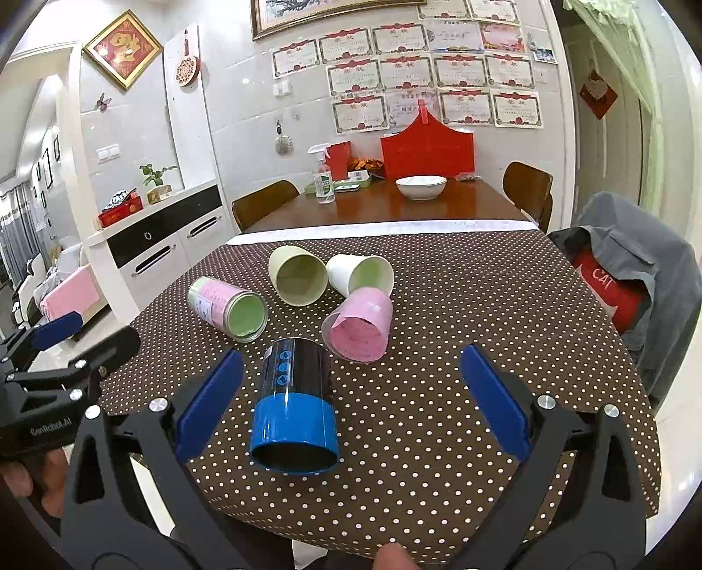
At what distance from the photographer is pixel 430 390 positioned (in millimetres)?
237

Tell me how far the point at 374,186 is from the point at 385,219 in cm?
47.9

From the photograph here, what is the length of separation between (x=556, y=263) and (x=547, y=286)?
0.094 meters

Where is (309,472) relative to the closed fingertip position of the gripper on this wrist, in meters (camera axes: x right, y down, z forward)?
(-0.033, 0.116, 0.031)

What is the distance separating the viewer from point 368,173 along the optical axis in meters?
1.251

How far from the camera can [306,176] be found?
147.2 cm

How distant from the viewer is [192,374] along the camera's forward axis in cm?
29.1

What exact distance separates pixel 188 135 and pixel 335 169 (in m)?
1.152

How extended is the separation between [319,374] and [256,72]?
1.682 m

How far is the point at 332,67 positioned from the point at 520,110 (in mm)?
1011

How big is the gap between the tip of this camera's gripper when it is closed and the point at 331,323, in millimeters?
155

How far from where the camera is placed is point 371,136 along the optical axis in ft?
4.220

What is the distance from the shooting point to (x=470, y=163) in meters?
1.066

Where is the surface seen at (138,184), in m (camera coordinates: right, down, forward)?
(-1.274, -0.515, 1.174)

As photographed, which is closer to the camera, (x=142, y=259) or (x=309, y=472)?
(x=309, y=472)

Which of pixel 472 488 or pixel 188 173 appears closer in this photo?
pixel 472 488

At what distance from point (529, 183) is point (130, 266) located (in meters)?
1.789

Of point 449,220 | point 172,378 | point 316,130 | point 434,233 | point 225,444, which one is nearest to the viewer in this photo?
point 225,444

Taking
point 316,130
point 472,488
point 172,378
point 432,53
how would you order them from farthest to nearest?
point 316,130
point 432,53
point 172,378
point 472,488

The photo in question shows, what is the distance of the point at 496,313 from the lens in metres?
0.312

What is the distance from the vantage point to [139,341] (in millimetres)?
122

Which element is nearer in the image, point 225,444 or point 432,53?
point 225,444

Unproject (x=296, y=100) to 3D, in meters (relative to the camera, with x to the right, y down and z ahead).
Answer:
(-0.312, -0.942, 1.260)

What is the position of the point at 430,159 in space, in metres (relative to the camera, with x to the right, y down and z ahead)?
(0.343, -0.493, 1.096)

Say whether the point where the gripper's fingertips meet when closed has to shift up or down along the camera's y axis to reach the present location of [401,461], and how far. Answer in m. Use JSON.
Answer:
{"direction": "down", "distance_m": 0.118}

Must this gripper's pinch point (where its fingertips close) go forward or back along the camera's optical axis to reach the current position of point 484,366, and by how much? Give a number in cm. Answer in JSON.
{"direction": "back", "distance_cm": 4.2}

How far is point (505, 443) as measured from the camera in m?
0.063
